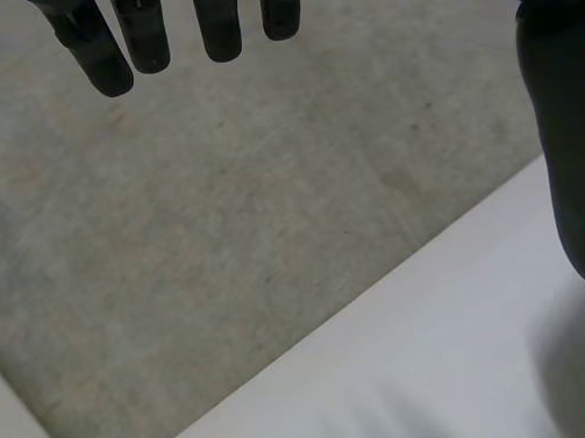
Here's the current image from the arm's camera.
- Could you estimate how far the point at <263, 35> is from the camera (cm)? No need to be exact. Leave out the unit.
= 64
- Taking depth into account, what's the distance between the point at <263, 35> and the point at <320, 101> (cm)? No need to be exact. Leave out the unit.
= 12
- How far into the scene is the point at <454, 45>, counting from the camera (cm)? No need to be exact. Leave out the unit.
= 68
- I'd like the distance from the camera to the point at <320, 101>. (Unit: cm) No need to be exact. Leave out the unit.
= 65
